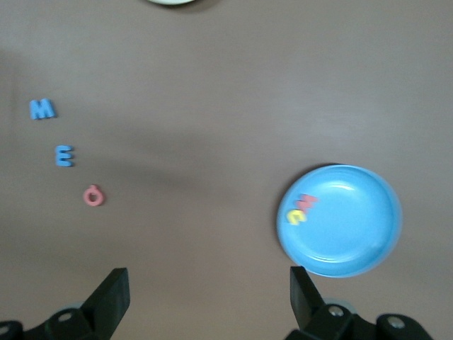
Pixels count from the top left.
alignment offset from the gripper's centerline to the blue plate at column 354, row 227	233 millimetres to the right, 73 millimetres down
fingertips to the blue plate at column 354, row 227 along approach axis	301 millimetres
